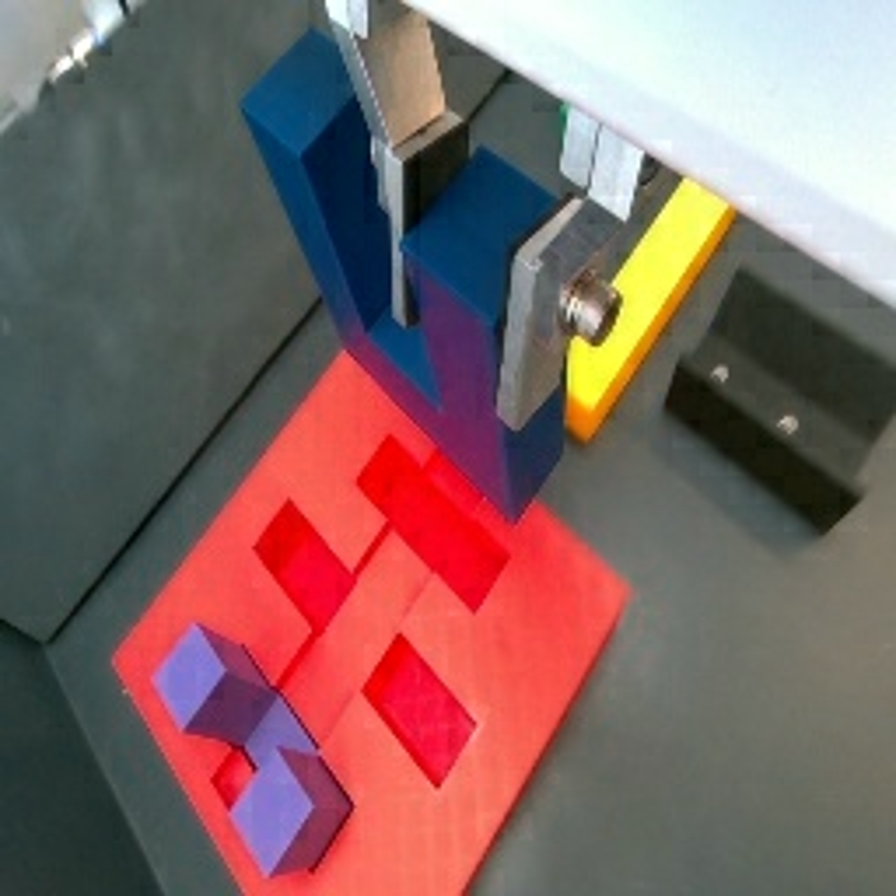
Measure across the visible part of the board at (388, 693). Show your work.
Real size ≈ 23.8 cm
Endpoints: (193, 546), (520, 792)
Size in pixels = sqrt((520 - 193)^2 + (792 - 546)^2) = 409 px
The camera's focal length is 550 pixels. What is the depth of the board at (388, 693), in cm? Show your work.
Depth = focal length * real size / size in pixels = 550 * 23.8 / 409 = 32.0 cm
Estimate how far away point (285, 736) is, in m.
0.326
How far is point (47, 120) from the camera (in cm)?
37.8
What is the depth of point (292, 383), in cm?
46.6
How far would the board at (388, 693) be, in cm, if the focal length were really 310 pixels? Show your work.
Depth = focal length * real size / size in pixels = 310 * 23.8 / 409 = 18.0 cm
